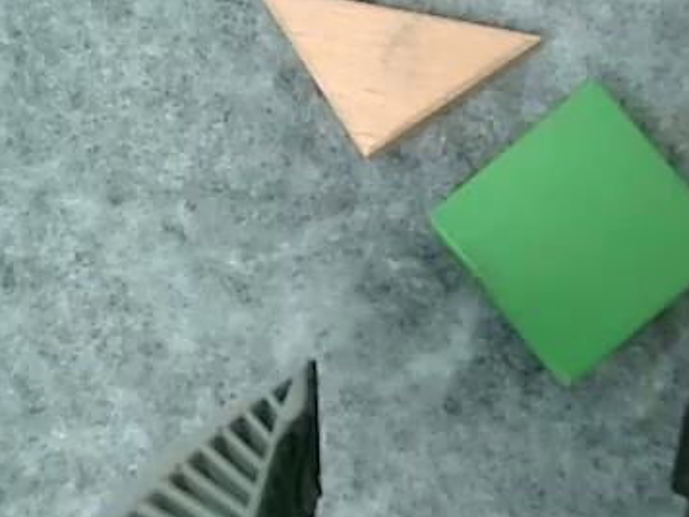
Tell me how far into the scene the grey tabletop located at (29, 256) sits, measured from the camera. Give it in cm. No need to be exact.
roughly 16 centimetres
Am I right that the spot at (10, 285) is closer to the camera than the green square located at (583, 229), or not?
no
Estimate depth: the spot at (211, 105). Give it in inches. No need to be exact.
roughly 6 inches
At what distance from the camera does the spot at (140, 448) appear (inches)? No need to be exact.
roughly 6 inches
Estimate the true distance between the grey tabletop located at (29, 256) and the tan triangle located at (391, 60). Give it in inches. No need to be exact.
roughly 3 inches
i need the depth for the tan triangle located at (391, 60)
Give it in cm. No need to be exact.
roughly 15 centimetres
